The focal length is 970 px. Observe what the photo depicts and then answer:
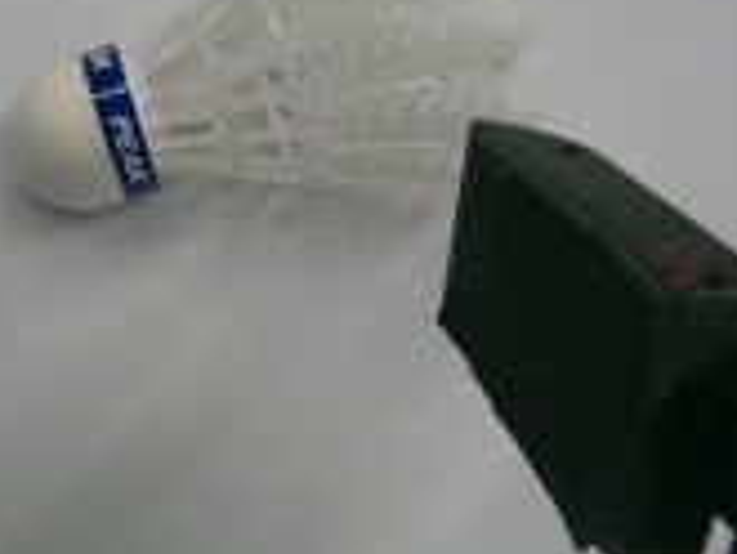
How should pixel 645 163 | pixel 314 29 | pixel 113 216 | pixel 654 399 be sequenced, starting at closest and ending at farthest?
1. pixel 654 399
2. pixel 314 29
3. pixel 113 216
4. pixel 645 163

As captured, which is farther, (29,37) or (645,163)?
(645,163)

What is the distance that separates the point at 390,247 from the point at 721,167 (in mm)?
72

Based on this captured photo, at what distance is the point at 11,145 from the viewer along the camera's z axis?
0.549ft

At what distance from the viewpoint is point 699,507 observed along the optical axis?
0.09 metres

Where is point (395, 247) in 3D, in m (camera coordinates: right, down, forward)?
(0.004, -0.005, 0.184)

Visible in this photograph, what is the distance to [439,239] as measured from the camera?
0.19 meters

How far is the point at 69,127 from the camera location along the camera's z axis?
0.483ft

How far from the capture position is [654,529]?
9.1 cm

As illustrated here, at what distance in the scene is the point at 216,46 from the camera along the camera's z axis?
0.15m

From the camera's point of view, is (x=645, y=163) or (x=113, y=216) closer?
(x=113, y=216)

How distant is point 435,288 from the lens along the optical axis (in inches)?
7.22

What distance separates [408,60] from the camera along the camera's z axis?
14.4cm

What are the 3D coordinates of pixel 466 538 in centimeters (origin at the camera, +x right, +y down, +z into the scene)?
(1.5, 4.3, 16.9)

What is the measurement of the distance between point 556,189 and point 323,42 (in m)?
0.06

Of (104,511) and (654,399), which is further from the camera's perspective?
(104,511)

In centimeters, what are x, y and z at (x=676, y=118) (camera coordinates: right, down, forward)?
(6.0, -3.2, 21.4)

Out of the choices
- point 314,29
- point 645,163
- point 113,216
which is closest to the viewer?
point 314,29

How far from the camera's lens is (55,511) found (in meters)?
0.15

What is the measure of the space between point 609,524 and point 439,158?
7.4cm

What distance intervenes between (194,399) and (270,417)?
0.52 inches

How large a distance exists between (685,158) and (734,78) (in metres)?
0.03
